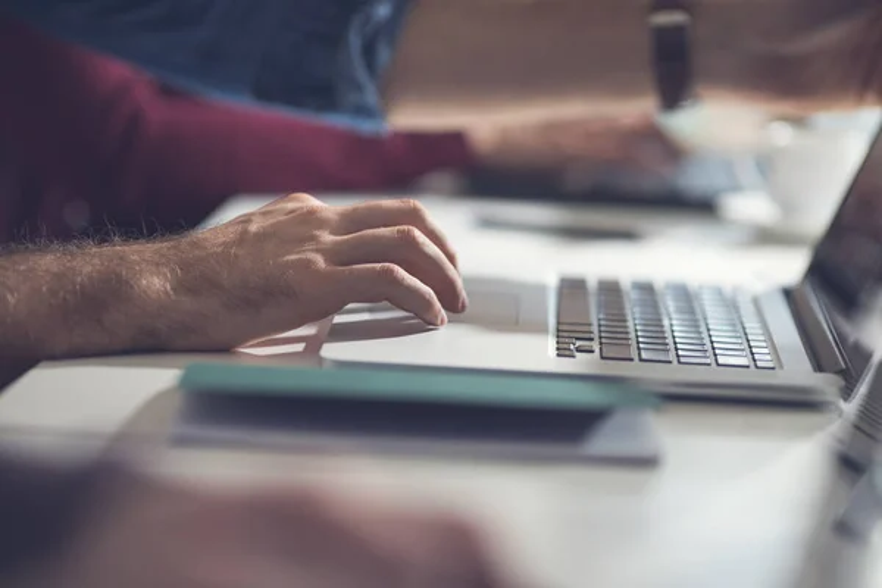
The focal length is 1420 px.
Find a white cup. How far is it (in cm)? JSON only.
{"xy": [812, 175], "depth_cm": 100.6}
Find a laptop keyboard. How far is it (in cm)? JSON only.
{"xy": [662, 325], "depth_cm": 68.9}
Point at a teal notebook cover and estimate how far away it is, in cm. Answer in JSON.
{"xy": [413, 385], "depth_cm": 57.4}
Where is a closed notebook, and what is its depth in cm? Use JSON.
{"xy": [418, 413], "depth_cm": 57.8}
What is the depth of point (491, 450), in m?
0.565
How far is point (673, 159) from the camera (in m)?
1.204
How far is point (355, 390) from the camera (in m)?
0.566
